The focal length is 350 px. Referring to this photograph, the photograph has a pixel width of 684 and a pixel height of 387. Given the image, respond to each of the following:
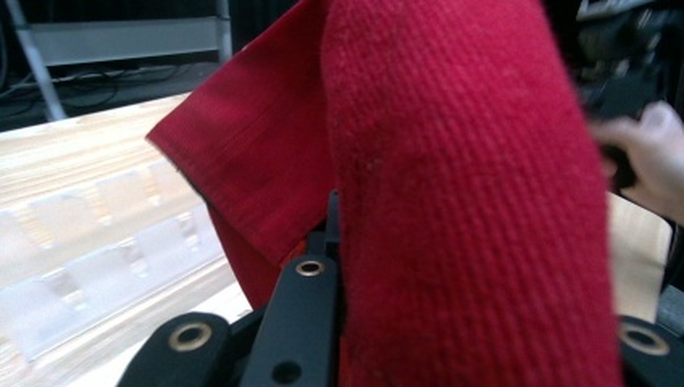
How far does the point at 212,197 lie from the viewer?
13.9 cm

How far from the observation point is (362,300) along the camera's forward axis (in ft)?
0.225

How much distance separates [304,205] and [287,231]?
1.2 cm

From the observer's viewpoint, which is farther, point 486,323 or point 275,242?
point 275,242

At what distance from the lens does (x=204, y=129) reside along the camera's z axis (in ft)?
0.461

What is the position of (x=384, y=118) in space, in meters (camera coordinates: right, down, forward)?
(0.008, -0.014, 0.065)

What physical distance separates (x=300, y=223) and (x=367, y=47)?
8.5 centimetres

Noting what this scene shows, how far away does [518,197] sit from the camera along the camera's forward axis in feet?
0.172

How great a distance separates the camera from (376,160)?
0.068 meters

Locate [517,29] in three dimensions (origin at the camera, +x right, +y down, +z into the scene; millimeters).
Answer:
(31, -29, 62)

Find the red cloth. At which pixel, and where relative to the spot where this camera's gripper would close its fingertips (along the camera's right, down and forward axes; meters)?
(452, 210), offset (0.008, -0.005, -0.059)

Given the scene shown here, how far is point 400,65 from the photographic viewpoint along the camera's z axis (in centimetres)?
6.3

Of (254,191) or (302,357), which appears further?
(254,191)

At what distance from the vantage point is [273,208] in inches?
5.55

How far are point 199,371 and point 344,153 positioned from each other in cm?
4.8

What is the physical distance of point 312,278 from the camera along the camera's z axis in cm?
8.0

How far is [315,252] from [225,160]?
2.51 inches

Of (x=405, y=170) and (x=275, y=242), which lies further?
(x=275, y=242)
